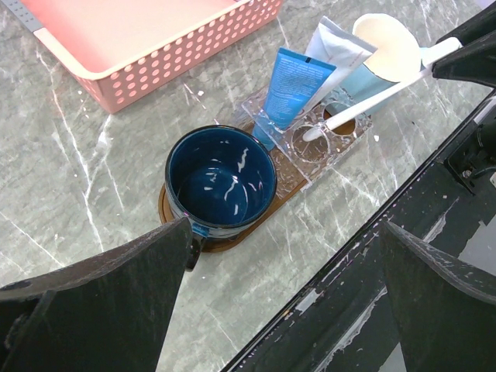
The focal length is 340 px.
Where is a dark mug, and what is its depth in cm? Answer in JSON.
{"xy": [219, 176], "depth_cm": 33.9}
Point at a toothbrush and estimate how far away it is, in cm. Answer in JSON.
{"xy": [449, 46], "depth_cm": 23.6}
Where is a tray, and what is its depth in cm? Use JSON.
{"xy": [125, 43], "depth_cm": 39.3}
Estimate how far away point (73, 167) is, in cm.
33.7
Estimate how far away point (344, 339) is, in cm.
37.1
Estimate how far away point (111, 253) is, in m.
0.101
